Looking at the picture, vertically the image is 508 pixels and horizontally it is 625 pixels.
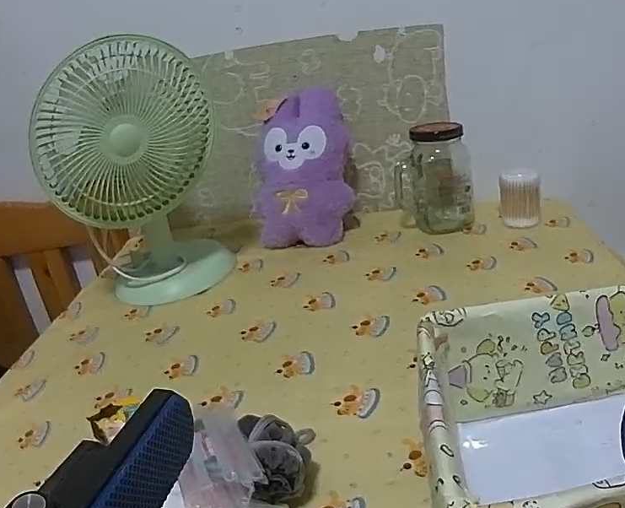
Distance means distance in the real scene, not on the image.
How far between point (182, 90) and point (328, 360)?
33.3 centimetres

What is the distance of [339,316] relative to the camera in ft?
1.756

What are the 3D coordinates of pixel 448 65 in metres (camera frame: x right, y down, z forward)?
(0.194, -0.281, 0.716)

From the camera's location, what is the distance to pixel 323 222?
28.03 inches

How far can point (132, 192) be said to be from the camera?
1.841ft

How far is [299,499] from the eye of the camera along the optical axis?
31.9cm

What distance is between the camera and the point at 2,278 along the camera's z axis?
94.2 cm

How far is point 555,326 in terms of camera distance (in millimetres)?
303

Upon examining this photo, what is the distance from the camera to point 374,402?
400mm

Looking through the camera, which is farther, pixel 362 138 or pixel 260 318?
pixel 362 138

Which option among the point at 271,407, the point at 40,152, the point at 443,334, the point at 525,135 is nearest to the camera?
the point at 443,334

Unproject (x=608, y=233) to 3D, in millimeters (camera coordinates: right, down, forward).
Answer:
(494, -34, 773)

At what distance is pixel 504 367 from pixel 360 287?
0.285 m

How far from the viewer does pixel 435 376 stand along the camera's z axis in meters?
0.257

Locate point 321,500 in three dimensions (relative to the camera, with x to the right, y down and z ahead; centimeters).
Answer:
(0.1, 16.1, 31.5)

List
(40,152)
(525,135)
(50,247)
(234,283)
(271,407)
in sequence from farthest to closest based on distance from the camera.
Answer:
1. (50,247)
2. (525,135)
3. (234,283)
4. (40,152)
5. (271,407)

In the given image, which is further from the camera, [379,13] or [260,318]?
[379,13]

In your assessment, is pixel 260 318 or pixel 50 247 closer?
pixel 260 318

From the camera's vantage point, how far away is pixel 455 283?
557mm

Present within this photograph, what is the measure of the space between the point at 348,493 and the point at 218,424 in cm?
9.6

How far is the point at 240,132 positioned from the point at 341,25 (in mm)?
225

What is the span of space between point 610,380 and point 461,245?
346 millimetres

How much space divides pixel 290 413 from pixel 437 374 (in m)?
0.180
